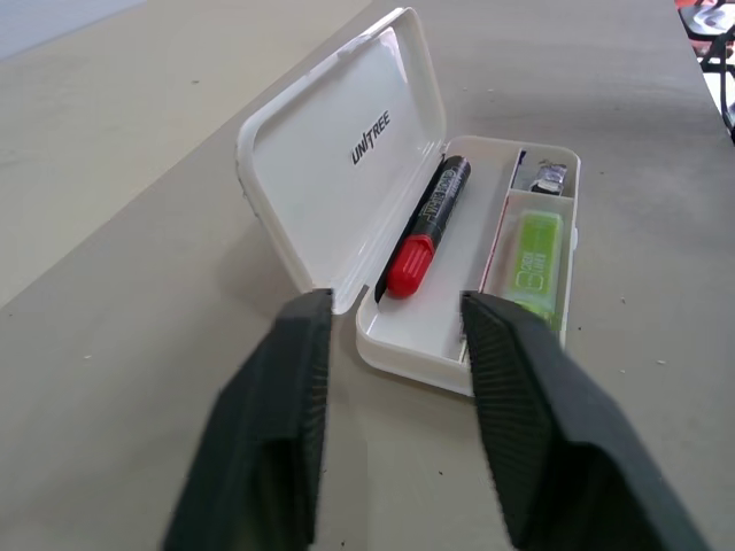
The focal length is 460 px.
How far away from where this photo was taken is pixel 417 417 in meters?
0.182

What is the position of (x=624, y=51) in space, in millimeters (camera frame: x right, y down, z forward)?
(282, -248, 490)

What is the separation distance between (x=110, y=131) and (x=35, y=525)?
36.7cm

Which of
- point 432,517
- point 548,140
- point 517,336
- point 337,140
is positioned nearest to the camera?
point 517,336

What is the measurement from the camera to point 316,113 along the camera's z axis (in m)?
0.192

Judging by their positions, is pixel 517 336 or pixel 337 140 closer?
pixel 517 336

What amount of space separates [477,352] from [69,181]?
15.14 inches

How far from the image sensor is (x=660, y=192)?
29.1 centimetres

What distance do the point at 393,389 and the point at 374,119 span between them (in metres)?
0.136

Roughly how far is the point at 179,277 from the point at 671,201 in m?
0.305

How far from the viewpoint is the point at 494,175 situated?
311 millimetres

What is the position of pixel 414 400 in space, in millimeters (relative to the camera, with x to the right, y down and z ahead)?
(20, 51, 189)

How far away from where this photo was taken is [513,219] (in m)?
0.271

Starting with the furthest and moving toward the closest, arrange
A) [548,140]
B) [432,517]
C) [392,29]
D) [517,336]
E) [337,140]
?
[548,140], [392,29], [337,140], [432,517], [517,336]

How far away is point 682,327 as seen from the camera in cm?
20.9

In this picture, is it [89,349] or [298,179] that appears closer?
[298,179]

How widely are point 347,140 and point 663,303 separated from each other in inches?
6.82

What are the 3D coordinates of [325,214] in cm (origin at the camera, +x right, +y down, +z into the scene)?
(-1.7, -2.7, 19.4)

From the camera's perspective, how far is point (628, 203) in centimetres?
28.4

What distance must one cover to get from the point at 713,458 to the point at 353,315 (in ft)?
0.510

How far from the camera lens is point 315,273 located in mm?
185

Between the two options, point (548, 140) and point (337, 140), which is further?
point (548, 140)

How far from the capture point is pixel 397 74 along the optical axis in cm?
25.9
